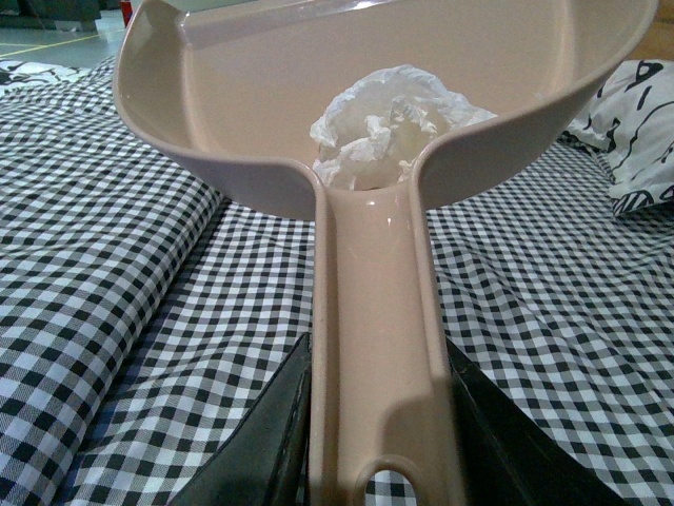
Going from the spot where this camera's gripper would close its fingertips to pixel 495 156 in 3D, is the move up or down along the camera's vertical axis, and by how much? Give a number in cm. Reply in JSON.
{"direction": "up", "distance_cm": 5.0}

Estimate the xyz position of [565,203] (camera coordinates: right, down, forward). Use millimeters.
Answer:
(396, -95, 723)

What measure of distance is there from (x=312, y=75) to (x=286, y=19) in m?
0.04

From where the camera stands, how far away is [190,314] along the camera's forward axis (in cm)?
44.5

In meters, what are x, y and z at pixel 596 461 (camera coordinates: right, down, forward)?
(0.202, 0.157, 0.323)

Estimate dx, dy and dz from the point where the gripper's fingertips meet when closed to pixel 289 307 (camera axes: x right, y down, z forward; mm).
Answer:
(-61, 31, 358)

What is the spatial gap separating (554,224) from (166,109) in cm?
62.2

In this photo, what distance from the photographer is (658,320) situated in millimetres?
464

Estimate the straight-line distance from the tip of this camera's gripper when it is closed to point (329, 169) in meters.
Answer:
0.07

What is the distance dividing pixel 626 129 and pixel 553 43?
0.79 m

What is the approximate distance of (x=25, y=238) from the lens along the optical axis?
41.2 cm

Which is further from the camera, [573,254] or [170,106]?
[573,254]

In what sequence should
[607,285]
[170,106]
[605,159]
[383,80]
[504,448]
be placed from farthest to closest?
[605,159] > [607,285] > [170,106] > [383,80] > [504,448]

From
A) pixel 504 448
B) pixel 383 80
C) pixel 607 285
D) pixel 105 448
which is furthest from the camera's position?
pixel 607 285

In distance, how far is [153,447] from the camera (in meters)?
0.31

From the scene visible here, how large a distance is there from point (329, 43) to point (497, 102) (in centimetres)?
9.2

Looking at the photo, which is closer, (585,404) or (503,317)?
(585,404)

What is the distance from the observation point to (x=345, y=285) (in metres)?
0.10

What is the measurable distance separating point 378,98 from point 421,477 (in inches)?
4.80

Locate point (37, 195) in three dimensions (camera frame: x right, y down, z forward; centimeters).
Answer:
(-34.2, -7.2, 47.5)

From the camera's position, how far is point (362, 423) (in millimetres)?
77

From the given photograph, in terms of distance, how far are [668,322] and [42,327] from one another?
1.994 ft

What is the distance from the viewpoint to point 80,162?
1.829 ft

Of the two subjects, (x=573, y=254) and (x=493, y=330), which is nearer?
(x=493, y=330)

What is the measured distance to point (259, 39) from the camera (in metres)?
0.23

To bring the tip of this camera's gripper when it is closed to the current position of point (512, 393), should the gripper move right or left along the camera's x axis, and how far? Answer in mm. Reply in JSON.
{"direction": "right", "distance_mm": 149}

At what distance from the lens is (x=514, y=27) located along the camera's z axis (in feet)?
0.65
